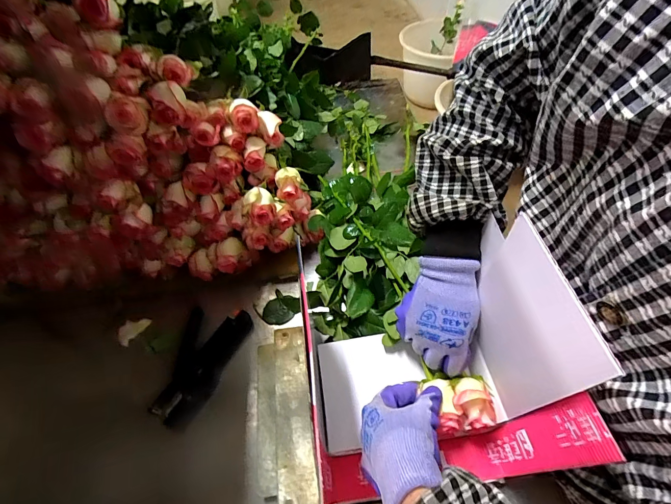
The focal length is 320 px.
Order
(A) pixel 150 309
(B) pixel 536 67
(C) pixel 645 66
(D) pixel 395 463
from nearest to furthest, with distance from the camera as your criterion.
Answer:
(C) pixel 645 66 < (D) pixel 395 463 < (B) pixel 536 67 < (A) pixel 150 309

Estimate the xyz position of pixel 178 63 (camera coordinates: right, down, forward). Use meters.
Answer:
(-0.215, -0.259, 0.444)

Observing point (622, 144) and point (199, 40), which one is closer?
point (622, 144)

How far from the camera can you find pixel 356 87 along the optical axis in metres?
0.97

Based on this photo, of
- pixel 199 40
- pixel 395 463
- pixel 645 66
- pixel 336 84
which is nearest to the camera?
pixel 645 66

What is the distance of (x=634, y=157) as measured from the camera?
17.9 cm

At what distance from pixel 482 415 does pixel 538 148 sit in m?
0.26

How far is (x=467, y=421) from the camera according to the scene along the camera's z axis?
334mm

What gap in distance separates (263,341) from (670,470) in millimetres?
451

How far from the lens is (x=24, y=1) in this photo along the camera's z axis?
39.1cm

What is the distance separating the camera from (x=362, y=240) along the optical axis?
20.14 inches

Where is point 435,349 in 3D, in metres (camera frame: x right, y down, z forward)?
(0.104, 0.102, 0.338)

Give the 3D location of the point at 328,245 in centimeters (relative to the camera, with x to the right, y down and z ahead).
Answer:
(-1.2, -1.2, 54.7)

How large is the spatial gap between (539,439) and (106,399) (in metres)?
0.57

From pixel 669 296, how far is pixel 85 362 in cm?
67.3

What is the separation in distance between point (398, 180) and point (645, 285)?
1.425 feet

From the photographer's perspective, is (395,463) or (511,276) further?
(511,276)

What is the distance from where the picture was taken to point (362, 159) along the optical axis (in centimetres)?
72.5

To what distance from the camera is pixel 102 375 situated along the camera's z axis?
0.51 metres

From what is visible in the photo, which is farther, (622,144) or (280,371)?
(280,371)

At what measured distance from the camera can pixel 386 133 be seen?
32.06 inches

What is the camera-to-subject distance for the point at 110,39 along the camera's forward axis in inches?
16.83

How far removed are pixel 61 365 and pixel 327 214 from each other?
481mm
